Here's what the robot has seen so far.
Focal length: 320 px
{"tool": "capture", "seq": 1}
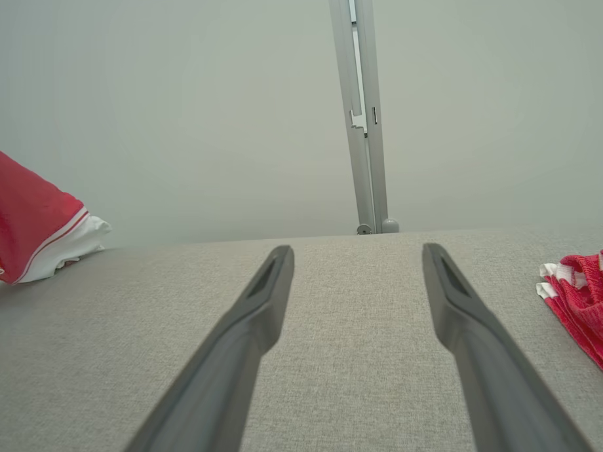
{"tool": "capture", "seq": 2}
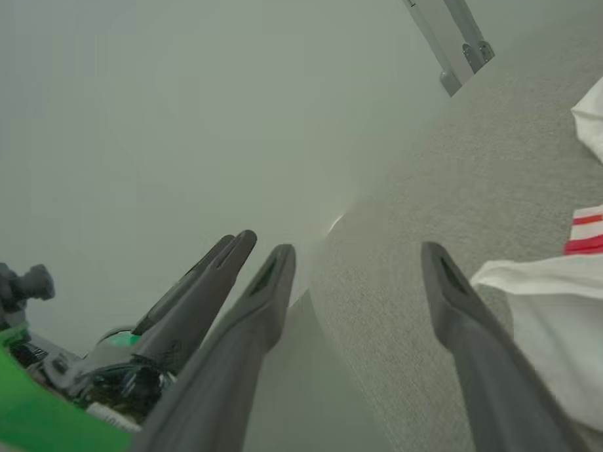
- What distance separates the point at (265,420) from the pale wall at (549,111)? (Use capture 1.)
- 28.2 in
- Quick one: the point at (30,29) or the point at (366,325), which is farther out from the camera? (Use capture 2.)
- the point at (30,29)
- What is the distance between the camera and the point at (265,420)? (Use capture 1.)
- 9.0 in
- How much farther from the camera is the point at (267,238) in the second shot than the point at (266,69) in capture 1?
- 7.1 in
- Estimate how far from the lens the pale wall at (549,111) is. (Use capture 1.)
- 22.5 in
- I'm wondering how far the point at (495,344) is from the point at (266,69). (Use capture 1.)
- 28.1 in
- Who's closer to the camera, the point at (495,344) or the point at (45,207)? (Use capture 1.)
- the point at (495,344)
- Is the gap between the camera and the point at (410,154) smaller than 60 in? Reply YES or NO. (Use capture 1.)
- YES
